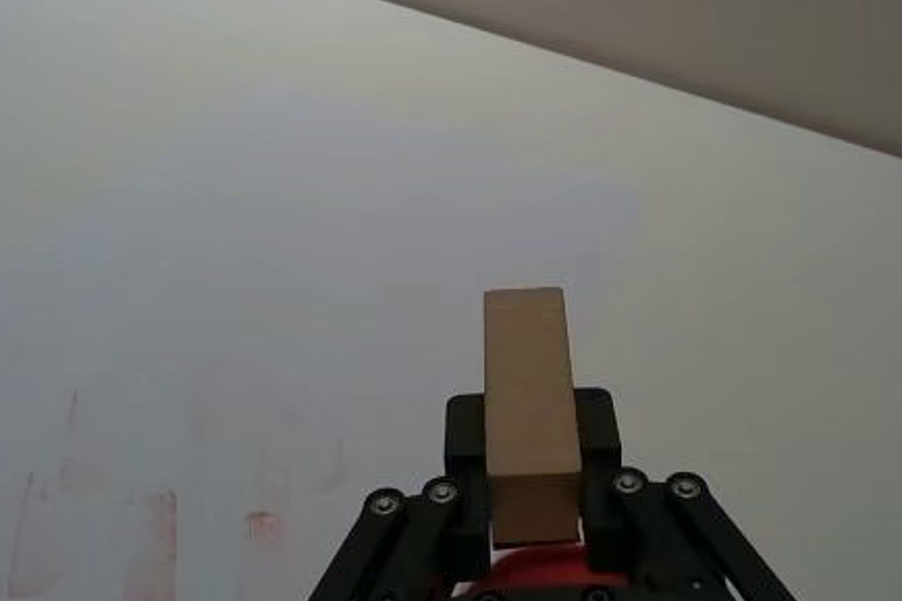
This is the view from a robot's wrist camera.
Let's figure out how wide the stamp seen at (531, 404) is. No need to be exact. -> approx. 2 cm
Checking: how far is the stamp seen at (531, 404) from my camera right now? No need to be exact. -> approx. 16 cm
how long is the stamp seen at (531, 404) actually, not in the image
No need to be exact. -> approx. 5 cm
